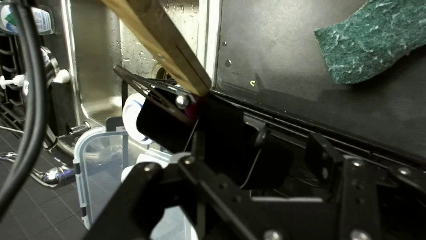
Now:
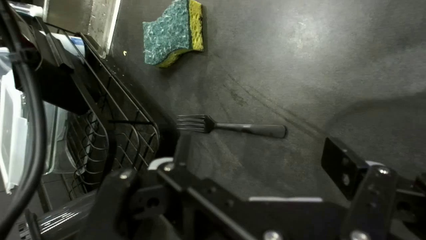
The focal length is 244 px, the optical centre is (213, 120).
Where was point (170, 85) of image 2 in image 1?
[383, 103]
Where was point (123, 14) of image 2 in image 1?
[231, 36]
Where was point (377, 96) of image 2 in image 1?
out of view
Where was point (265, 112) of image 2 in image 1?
out of view
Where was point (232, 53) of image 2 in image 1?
out of view
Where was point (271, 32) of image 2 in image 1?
out of view
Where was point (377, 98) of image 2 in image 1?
out of view
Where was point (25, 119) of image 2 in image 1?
hidden
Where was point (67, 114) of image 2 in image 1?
hidden
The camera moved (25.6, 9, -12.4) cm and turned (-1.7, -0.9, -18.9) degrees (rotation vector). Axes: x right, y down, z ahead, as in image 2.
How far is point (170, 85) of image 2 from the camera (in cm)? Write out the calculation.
Same point in image 1: (383, 103)
Lens distortion: small
Corrected for the turn = (383, 103) rotated by (1.7, 0.9, 18.9) degrees = (386, 153)
Shift in x = 386 - 170 = 216 px
Pixels from centre = 386 - 213 = 173 px
Depth = (focal length × move right - pixels from centre × move ahead) / shift = (244 × 25.6 - 173 × (-12.4)) / 216 = (6246.4 - (-2145.2)) / 216 = 8391.6 / 216 = 38.9 cm
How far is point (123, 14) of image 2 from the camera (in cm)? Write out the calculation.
Same point in image 1: (231, 36)
Lens distortion: small
Corrected for the turn = (231, 36) rotated by (1.7, 0.9, 18.9) degrees = (263, 39)
Shift in x = 263 - 123 = 140 px
Pixels from centre = 263 - 213 = 50 px
Depth = (focal length × move right - pixels from centre × move ahead) / shift = (244 × 25.6 - 50 × (-12.4)) / 140 = (6246.4 - (-620)) / 140 = 6866.4 / 140 = 49.0 cm
